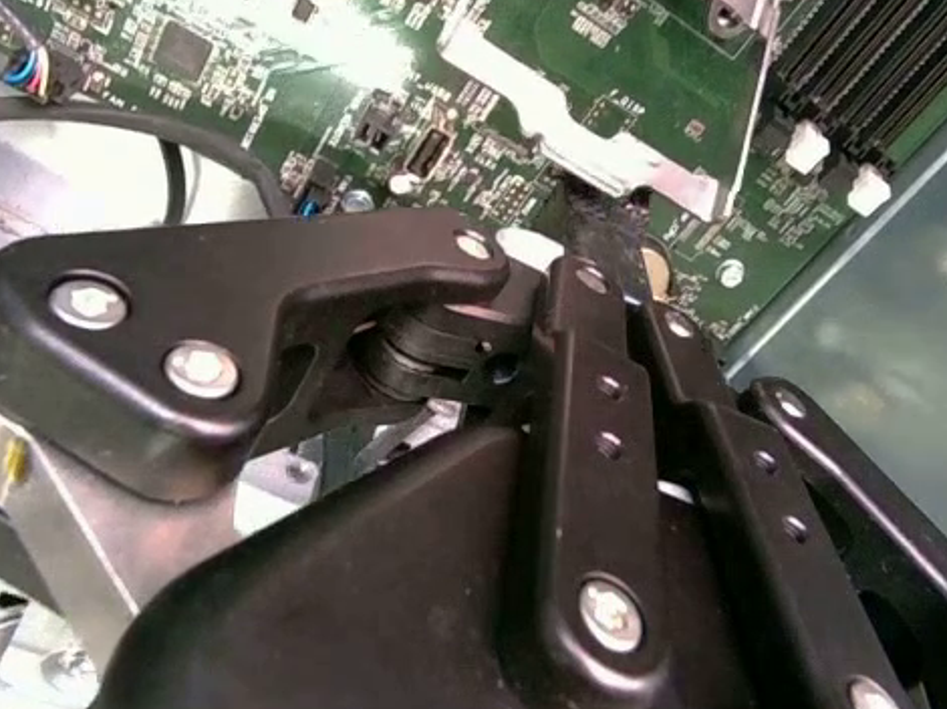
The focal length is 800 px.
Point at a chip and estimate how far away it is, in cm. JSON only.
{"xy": [182, 55], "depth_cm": 18.2}
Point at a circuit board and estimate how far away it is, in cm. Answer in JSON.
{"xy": [275, 5], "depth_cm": 17.7}
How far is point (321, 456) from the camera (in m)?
0.16
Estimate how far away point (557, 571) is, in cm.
6.4
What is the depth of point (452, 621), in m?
0.06
